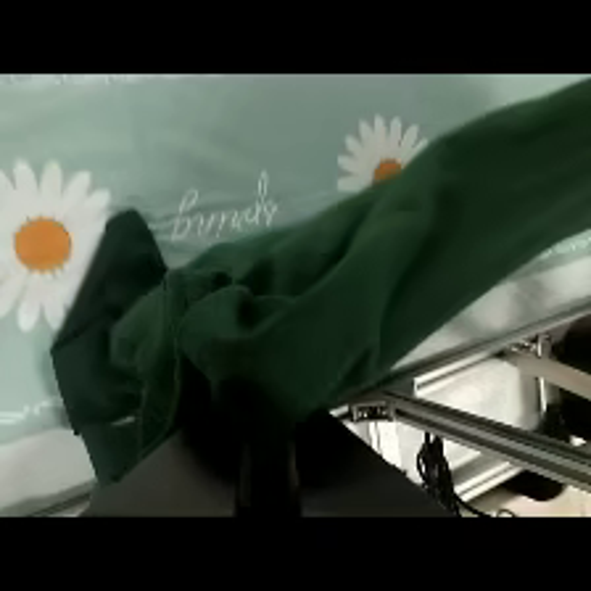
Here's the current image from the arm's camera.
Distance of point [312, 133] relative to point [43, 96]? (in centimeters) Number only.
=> 22.3
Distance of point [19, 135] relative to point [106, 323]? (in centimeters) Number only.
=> 14.5
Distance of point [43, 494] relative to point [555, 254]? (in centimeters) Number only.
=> 57.1
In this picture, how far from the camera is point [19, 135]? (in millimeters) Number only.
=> 446
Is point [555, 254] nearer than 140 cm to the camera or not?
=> Yes
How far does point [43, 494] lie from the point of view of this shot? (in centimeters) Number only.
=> 45.0
